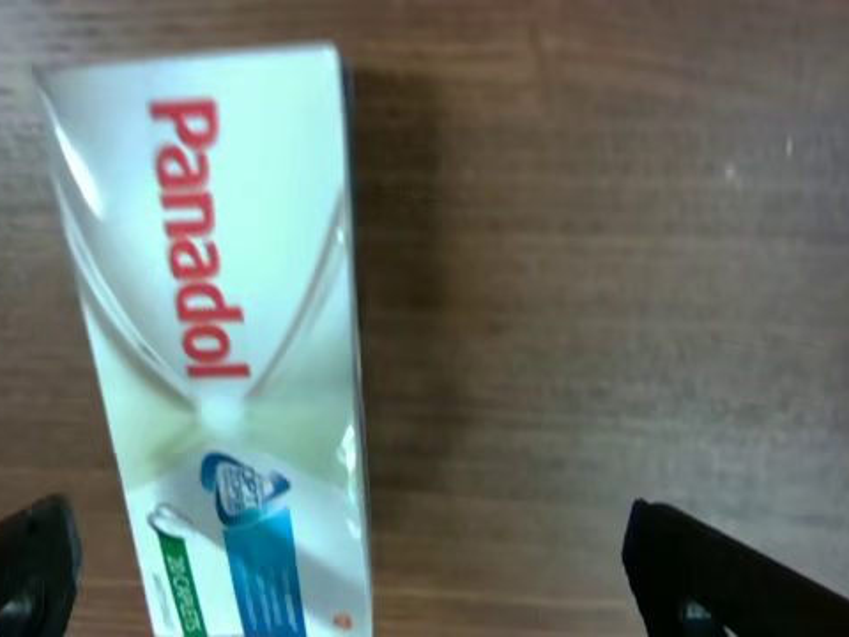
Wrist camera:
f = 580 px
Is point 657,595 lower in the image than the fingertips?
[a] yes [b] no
[a] yes

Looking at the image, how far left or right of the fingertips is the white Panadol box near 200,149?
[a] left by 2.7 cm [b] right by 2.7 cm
[a] left by 2.7 cm

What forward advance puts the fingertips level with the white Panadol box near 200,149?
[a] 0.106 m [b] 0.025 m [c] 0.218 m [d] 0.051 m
[b] 0.025 m

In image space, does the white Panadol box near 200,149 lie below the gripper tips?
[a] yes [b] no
[b] no

